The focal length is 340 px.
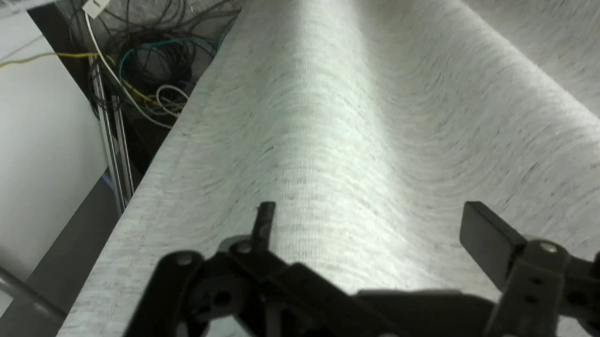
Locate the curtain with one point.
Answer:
[342,121]

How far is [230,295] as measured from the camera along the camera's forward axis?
0.378 ft
